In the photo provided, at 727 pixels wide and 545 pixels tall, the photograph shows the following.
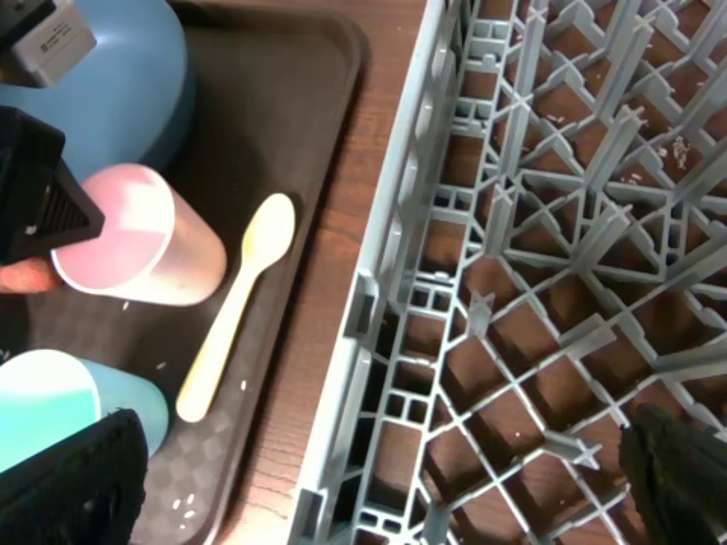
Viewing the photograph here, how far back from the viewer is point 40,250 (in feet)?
0.81

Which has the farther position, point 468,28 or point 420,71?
point 468,28

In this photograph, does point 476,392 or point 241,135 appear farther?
point 241,135

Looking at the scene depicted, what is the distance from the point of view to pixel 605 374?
281 mm

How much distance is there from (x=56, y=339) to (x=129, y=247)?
122mm

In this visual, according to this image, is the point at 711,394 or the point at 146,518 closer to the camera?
the point at 711,394

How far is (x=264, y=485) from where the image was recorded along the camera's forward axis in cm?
30.1

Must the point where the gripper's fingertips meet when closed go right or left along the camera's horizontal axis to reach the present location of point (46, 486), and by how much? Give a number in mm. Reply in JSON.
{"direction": "left", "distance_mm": 47}

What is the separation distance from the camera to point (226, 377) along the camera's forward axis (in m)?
0.32

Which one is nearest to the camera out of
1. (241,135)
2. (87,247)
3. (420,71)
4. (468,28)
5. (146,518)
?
(420,71)

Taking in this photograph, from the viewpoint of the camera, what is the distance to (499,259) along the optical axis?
0.30m

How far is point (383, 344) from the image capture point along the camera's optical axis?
0.960 feet

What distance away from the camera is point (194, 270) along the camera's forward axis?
0.986 ft

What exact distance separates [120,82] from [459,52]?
28.0 cm

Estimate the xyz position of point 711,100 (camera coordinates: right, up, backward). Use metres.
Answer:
(0.202, 0.100, -0.277)

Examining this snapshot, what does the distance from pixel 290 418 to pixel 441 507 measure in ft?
0.34

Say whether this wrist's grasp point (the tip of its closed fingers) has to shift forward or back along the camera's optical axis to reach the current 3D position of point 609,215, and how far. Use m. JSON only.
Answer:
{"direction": "forward", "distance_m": 0.129}

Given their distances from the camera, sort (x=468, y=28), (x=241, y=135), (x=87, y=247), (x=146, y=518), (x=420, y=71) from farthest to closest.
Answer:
(x=241, y=135), (x=468, y=28), (x=146, y=518), (x=87, y=247), (x=420, y=71)

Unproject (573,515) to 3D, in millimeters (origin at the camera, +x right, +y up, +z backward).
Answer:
(114, -132, -262)

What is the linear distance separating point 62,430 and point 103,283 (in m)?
0.09

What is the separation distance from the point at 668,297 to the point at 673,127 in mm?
112

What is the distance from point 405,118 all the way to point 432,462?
193 mm

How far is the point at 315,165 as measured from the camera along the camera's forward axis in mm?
357

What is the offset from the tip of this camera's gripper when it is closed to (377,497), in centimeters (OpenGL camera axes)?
(0.6, -9.5, -18.8)

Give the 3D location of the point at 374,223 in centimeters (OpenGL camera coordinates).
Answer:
(0.6, 2.3, -23.0)

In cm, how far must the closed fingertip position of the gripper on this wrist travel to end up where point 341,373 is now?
12.0

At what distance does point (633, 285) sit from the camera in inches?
11.25
